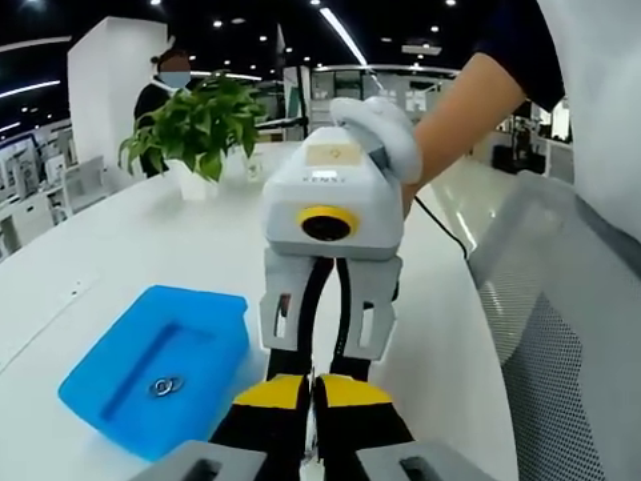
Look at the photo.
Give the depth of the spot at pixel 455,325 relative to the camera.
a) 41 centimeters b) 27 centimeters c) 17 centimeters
b

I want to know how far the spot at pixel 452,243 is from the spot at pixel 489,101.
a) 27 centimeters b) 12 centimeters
a

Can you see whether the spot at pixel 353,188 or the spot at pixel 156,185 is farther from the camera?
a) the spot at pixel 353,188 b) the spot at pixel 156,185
b

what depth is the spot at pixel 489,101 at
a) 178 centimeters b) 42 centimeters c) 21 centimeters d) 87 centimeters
c

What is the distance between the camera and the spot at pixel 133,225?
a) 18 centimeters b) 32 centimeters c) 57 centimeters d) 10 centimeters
c

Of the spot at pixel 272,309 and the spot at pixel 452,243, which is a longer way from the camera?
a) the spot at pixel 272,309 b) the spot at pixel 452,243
b

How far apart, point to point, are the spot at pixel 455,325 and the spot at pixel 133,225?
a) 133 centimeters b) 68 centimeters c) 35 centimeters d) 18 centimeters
b

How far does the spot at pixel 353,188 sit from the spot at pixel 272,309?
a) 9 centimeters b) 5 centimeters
a

